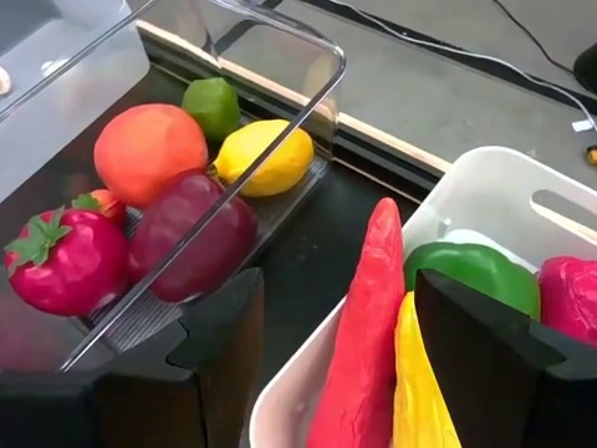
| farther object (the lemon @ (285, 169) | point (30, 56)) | point (30, 56) |
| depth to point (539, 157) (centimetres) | 126.8 |
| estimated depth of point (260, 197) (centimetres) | 30.5 |
